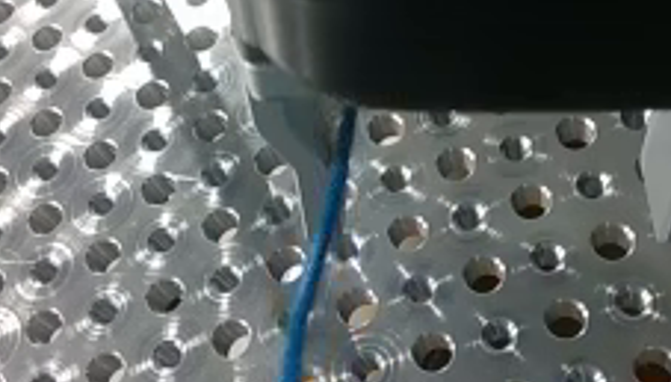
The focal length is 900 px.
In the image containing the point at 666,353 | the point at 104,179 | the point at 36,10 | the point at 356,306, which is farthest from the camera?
the point at 36,10

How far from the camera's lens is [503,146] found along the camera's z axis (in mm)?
204

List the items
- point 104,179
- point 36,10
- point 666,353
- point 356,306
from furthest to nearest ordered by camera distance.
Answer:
point 36,10, point 104,179, point 356,306, point 666,353

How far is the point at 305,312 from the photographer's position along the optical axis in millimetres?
196

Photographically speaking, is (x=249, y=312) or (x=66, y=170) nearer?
(x=249, y=312)

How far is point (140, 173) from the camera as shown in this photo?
0.740ft

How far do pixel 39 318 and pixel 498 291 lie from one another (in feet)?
0.345

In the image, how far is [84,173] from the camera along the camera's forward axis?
23.0 cm

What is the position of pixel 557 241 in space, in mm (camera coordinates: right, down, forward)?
(47, 11, 189)

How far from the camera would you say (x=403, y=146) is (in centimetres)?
21.0

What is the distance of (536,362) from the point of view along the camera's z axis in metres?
0.178

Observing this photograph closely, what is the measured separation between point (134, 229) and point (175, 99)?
0.037m

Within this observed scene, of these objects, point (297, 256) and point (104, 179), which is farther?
point (104, 179)

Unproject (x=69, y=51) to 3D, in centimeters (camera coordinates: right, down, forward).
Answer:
(-7.1, -3.7, 25.1)

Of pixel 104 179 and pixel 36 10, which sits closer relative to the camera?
pixel 104 179

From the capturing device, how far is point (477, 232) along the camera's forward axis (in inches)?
7.67

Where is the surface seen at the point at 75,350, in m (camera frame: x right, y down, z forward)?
(-0.057, 0.035, 0.207)

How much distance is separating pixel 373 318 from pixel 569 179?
2.08 inches

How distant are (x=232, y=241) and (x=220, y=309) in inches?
0.65

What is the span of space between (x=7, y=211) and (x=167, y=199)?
39 mm

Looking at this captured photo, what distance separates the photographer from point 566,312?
0.610 feet

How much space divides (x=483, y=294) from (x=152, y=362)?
0.073 m

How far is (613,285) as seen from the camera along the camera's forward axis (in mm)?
181
